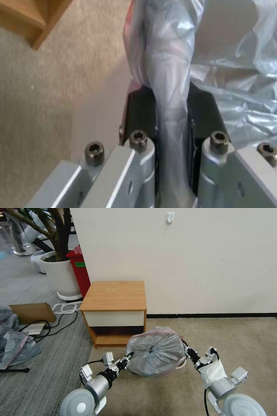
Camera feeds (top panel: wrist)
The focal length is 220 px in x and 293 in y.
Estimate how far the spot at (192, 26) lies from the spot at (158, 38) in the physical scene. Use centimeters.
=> around 2 cm
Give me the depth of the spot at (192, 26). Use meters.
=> around 0.12 m
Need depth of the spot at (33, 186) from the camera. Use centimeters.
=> around 40 cm
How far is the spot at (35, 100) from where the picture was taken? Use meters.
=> around 0.45 m
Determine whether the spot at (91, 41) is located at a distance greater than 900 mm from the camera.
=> no
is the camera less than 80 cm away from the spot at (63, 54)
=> yes
